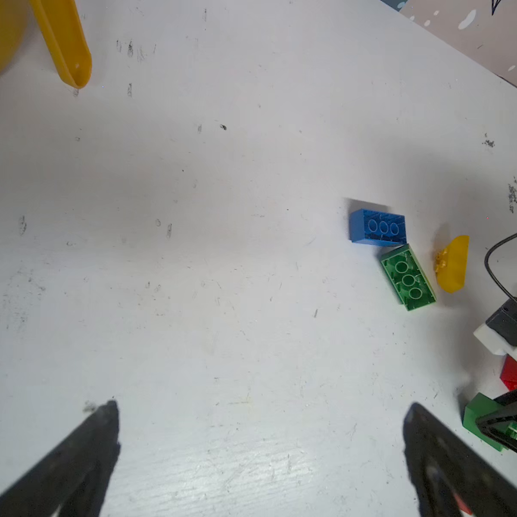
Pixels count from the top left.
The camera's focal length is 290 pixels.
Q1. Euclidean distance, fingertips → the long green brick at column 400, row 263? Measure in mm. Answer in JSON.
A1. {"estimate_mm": 282}

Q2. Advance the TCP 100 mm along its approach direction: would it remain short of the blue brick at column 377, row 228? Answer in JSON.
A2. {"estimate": true}

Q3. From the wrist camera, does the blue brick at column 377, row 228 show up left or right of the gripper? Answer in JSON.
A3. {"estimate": "right"}

